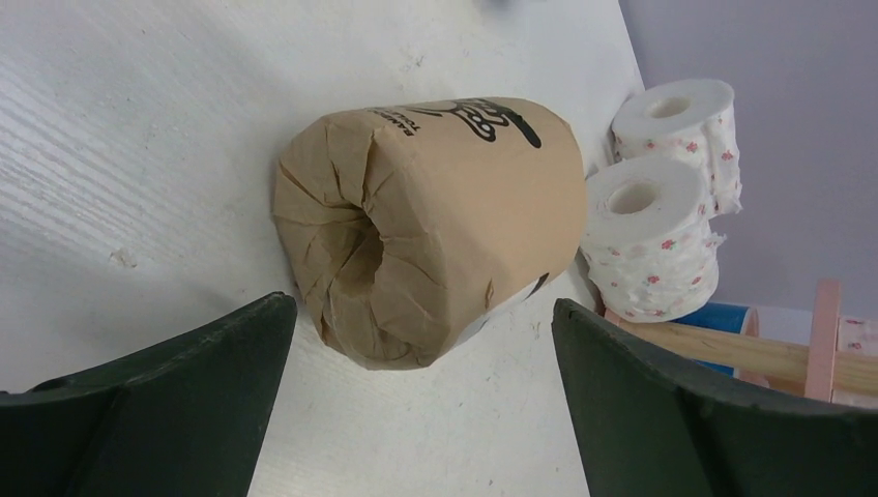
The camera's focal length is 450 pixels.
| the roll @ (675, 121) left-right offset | 230 mm to the right |
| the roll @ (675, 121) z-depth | 425 mm |
